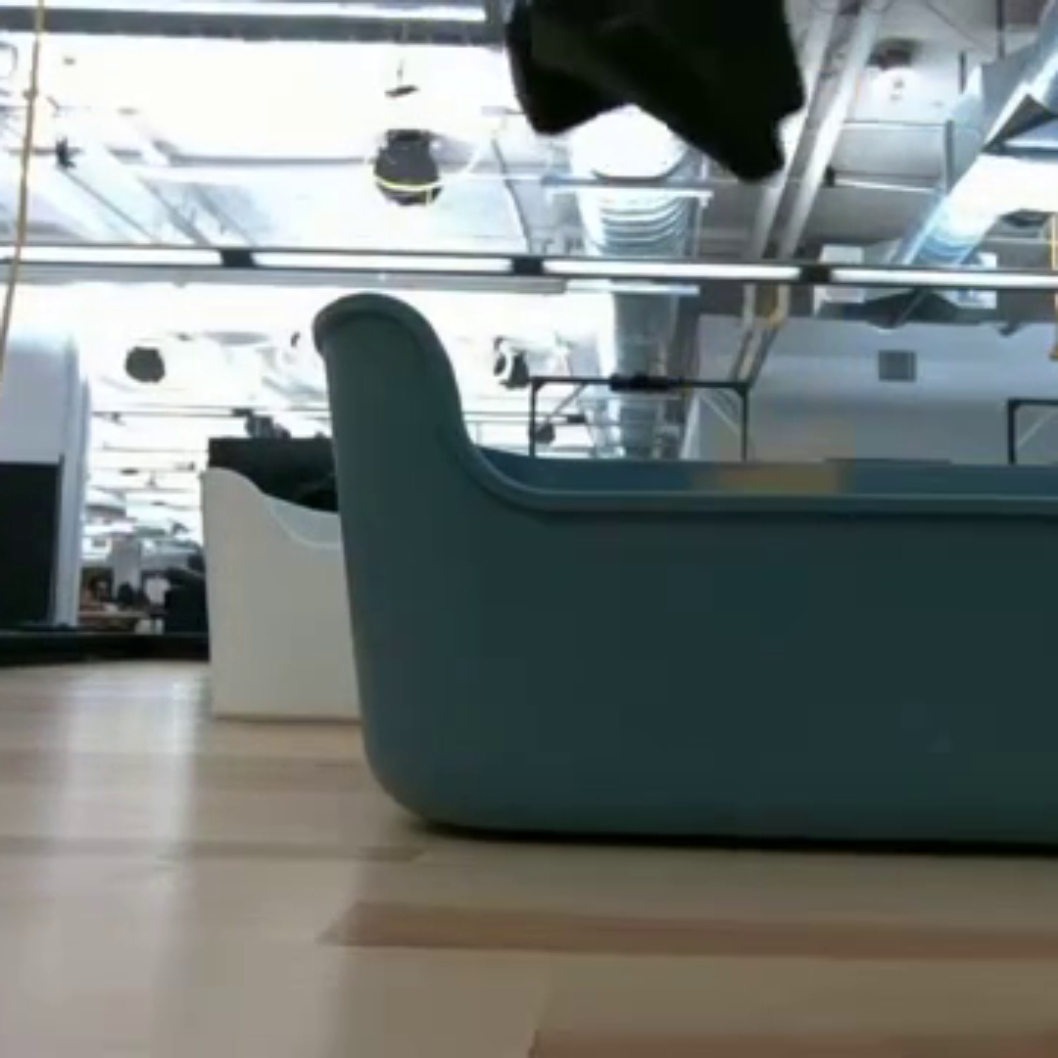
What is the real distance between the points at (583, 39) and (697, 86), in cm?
3.1
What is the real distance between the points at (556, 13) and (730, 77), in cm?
6.3
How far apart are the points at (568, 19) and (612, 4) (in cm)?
1.2
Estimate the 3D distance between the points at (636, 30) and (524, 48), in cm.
5.5
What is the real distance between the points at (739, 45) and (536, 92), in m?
0.10
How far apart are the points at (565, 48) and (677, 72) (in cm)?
3.4
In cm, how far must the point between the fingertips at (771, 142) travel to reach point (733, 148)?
1.3
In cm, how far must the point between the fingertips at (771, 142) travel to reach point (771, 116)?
1.4
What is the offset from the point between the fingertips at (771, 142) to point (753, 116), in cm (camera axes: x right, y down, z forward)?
-0.5, -0.1, -1.3
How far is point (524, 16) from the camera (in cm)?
28.0
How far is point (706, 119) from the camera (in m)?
0.23
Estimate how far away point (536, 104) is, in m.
0.29
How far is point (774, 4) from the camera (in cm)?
20.4
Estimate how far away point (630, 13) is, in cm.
23.9
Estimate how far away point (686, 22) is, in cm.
20.1
